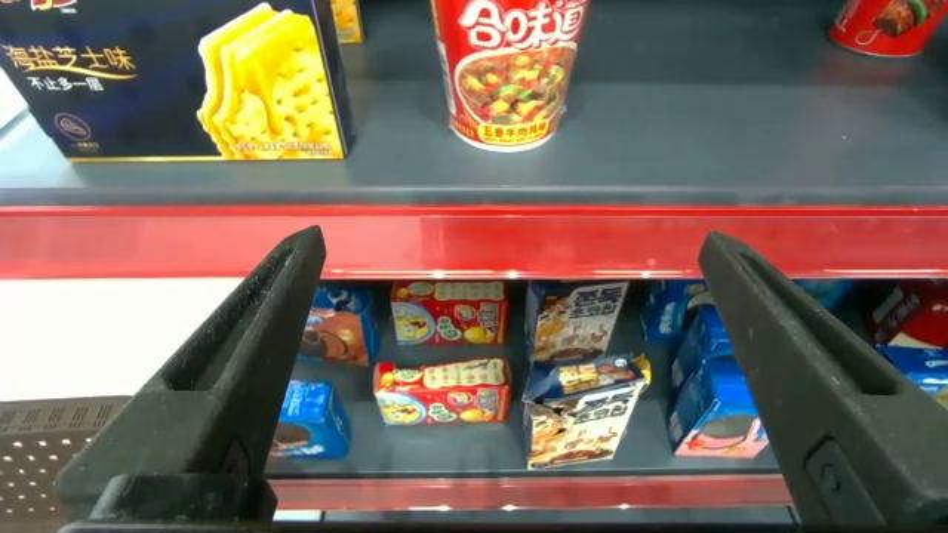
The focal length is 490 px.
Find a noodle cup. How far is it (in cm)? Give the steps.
Location: (507, 74)
Edges: (446, 75), (571, 75)
Size in pixels = 571 − 446 = 125 px
True size ≈ 6.8 cm
Distance from the camera = focal length × true size ÷ size in pixels = 490 × 6.8 ÷ 125 = 26.7 cm
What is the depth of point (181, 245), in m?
0.261
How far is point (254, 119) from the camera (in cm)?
25.6
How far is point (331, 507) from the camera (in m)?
0.552
